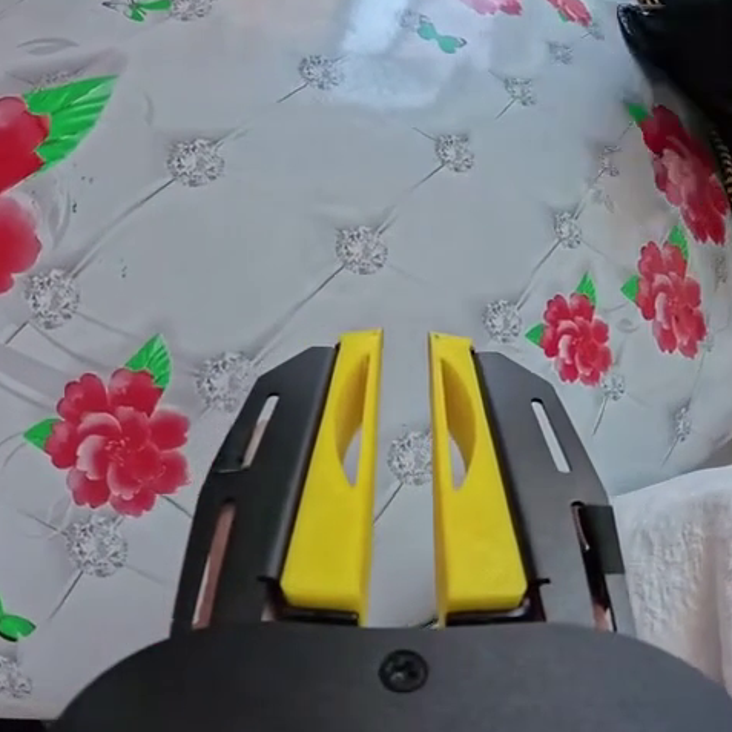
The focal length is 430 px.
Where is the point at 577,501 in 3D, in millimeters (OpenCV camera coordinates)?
(39, 26, 73)

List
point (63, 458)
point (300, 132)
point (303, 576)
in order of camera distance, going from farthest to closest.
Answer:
point (300, 132), point (63, 458), point (303, 576)

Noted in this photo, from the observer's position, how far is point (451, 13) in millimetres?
283

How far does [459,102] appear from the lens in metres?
0.27

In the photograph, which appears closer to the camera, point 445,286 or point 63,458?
point 63,458

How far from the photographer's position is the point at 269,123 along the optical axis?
22.7cm

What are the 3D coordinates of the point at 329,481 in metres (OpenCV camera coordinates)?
(-0.007, 0.022, 0.082)

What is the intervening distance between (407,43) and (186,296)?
242mm

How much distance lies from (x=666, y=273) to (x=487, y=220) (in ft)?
0.69

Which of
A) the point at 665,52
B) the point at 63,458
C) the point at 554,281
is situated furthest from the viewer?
the point at 665,52

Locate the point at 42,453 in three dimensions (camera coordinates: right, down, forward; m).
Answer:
(-0.159, 0.045, 0.177)

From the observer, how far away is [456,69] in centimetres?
27.6

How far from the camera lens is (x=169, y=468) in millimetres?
197

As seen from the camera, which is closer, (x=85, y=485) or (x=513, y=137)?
(x=85, y=485)

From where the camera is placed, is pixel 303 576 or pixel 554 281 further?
pixel 554 281

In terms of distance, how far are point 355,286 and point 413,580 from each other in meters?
0.17

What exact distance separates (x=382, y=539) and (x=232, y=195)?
0.20 m

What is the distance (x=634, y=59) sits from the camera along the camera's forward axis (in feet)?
1.22

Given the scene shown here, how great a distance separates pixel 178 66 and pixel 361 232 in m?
0.15

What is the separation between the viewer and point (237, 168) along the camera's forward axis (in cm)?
21.9

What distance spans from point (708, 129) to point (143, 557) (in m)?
0.73

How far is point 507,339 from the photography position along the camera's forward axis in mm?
267

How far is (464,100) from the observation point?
0.903 feet
